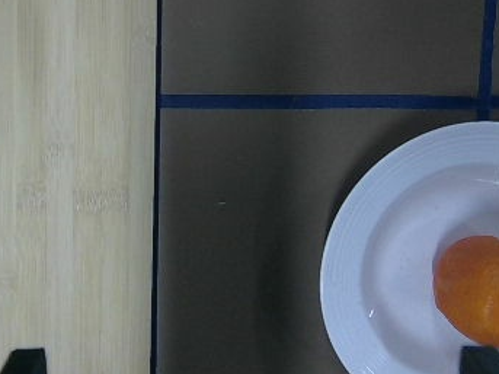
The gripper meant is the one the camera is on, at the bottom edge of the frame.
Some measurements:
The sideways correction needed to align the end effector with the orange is 179 mm to the right.
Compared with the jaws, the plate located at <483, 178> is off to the right.
